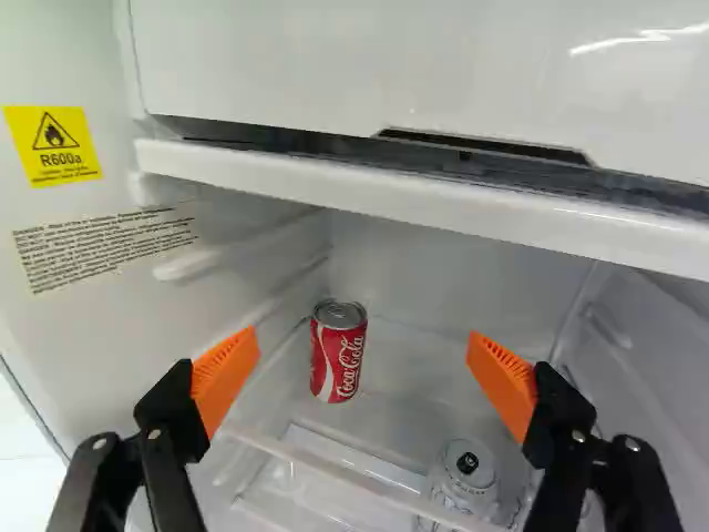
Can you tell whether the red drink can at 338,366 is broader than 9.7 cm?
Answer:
no
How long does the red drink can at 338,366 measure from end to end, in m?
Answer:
about 0.111 m
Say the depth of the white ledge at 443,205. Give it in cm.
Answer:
about 10.6 cm
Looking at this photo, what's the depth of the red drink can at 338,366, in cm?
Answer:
about 26.8 cm
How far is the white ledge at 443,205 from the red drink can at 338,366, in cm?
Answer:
about 20.9 cm
